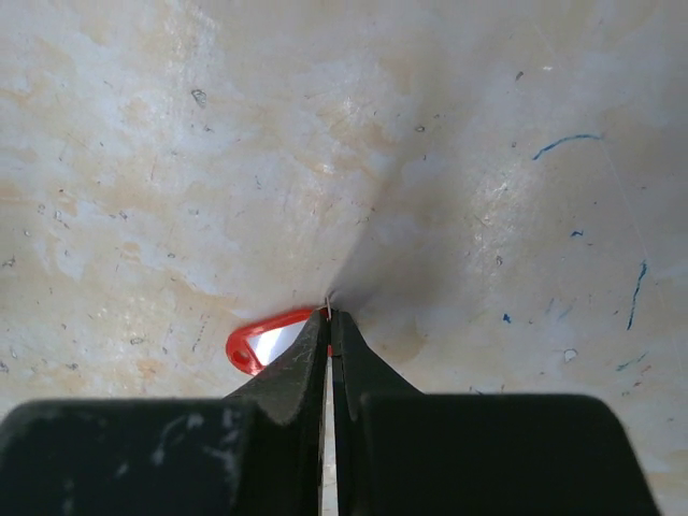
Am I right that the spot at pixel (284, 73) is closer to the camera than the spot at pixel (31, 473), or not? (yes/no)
No.
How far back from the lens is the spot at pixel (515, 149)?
4.7 inches.
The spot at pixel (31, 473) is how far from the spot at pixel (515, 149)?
4.8 inches.
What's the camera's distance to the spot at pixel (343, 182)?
5.2 inches.
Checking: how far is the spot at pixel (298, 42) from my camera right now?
4.6 inches.
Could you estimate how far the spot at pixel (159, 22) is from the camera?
4.8 inches.
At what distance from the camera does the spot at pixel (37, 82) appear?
5.4 inches.
